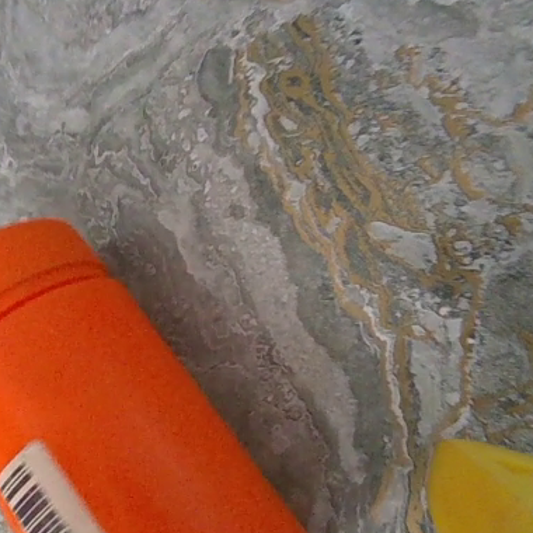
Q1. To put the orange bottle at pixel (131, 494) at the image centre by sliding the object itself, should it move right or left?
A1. right

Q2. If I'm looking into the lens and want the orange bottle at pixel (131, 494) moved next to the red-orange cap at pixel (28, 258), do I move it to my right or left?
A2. right

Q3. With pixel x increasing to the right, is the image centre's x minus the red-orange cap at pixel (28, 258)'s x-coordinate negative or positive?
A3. positive

